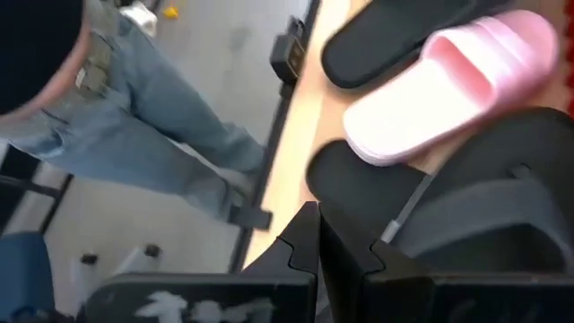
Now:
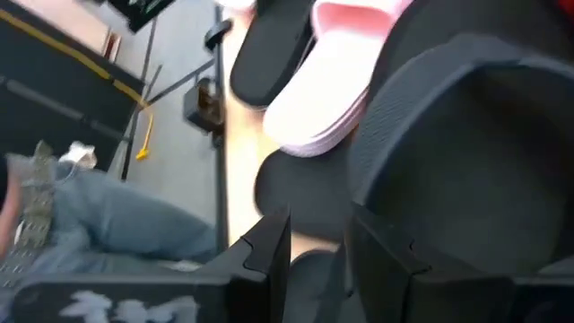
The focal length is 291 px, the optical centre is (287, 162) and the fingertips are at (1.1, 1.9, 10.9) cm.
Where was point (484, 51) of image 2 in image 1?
[538, 214]
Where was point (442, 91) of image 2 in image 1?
[496, 225]
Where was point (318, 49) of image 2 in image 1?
[416, 71]
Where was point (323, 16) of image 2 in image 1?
[435, 45]
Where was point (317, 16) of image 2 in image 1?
[431, 43]
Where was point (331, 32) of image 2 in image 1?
[433, 61]
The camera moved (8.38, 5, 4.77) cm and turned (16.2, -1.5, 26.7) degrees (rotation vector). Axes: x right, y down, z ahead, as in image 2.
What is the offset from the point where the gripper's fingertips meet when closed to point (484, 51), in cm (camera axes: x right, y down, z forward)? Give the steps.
In image 1: (538, 214)
Lens distortion: small
Without the rotation = (538, 214) rotated by (-16.2, 1.5, -26.7) degrees = (576, 171)
Disparity in y = 171 - 51 = 120 px
Pixels from centre = 171 - 162 = 9 px
Depth = (focal length * move down - pixels from centre * move ahead) / disparity = (291 * 5 - 9 * 4.77) / 120 = (1455 - 42.93) / 120 = 1412.07 / 120 = 11.8 cm
Right of the camera = (x - centre x) * depth / focal length = (484 - 287) * 11.8 / 291 = 8.0 cm
Down from the camera = (y - centre y) * depth / focal length = (51 - 162) * 11.8 / 291 = -4.5 cm
Offset = (right, down, depth) - fingertips = (8.0, -4.5, 11.8) - (1.1, 1.9, 10.9) = (6.9, -6.4, 0.9) cm
If I closed now, would that point be between the fingertips? no
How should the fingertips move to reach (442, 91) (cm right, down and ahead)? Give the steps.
In image 1: (496, 225)
Lens distortion: small
Without the rotation = (496, 225) rotated by (-16.2, 1.5, -26.7) degrees = (546, 202)
Disparity in y = 202 - 91 = 111 px
Pixels from centre = 202 - 162 = 40 px
Depth = (focal length * move down - pixels from centre * move ahead) / disparity = (291 * 5 - 40 * 4.77) / 111 = (1455 - 190.8) / 111 = 1264.2 / 111 = 11.4 cm
Right of the camera = (x - centre x) * depth / focal length = (442 - 287) * 11.4 / 291 = 6.1 cm
Down from the camera = (y - centre y) * depth / focal length = (91 - 162) * 11.4 / 291 = -2.8 cm
Offset = (right, down, depth) - fingertips = (6.1, -2.8, 11.4) - (1.1, 1.9, 10.9) = (5.0, -4.7, 0.5) cm
If I closed now, would that point be between the fingertips? no
